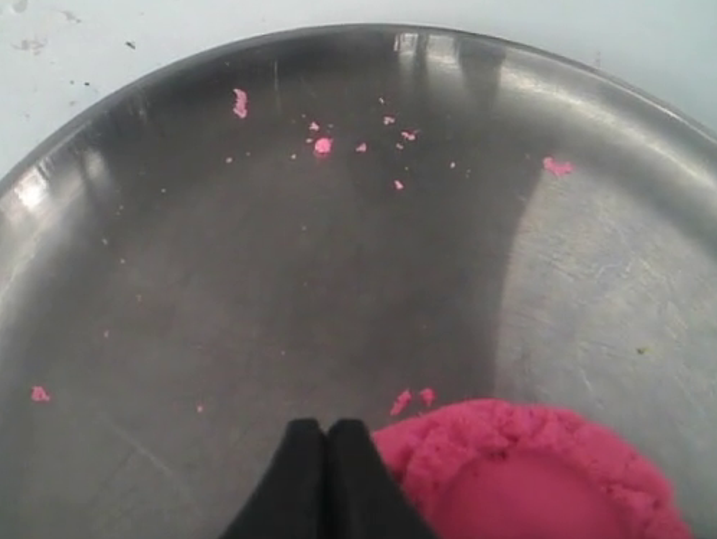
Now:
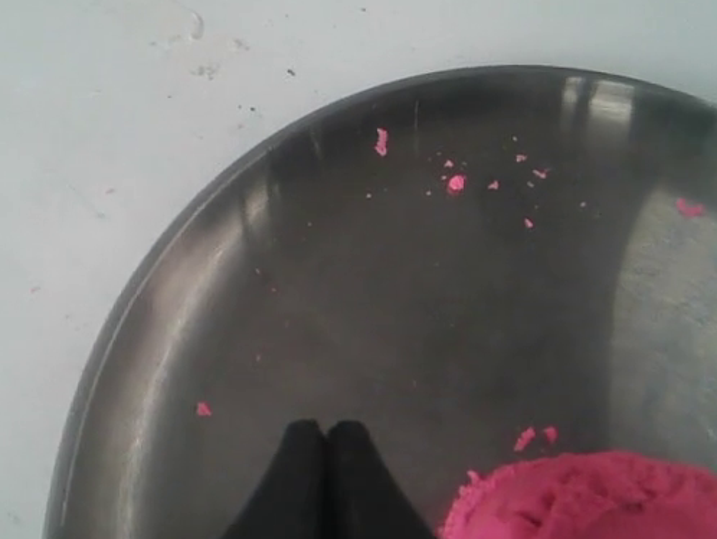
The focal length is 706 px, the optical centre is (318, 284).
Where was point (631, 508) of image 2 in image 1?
[494, 455]
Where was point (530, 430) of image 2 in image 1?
[406, 392]
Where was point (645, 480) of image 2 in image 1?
[506, 425]
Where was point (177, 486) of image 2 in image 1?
[5, 479]
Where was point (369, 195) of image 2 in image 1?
[229, 158]
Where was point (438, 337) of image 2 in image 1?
[306, 303]
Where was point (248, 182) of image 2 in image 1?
[87, 142]
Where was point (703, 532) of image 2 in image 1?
[569, 472]
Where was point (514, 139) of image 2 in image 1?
[381, 100]
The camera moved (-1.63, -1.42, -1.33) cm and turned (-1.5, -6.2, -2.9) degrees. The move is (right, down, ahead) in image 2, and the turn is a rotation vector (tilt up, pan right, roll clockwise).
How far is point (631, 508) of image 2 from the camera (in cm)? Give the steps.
In image 1: (494, 455)
Lens distortion: small
Corrected for the turn = (494, 455) rotated by (1.5, 6.2, 2.9) degrees = (568, 452)
Disparity in x = 568 - 631 = -63 px
Pixels from centre = 568 - 318 = 250 px
Depth = (focal length * move right - pixels from centre * move ahead) / disparity = (706 * (-1.63) - 250 * (-1.33)) / (-63) = (-1150.78 - (-332.5)) / (-63) = -818.28 / (-63) = 13.0 cm
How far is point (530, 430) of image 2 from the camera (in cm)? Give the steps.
In image 1: (406, 392)
Lens distortion: small
Corrected for the turn = (406, 392) rotated by (1.5, 6.2, 2.9) degrees = (479, 381)
Disparity in x = 479 - 530 = -51 px
Pixels from centre = 479 - 318 = 161 px
Depth = (focal length * move right - pixels from centre * move ahead) / disparity = (706 * (-1.63) - 161 * (-1.33)) / (-51) = (-1150.78 - (-214.13)) / (-51) = -936.65 / (-51) = 18.4 cm
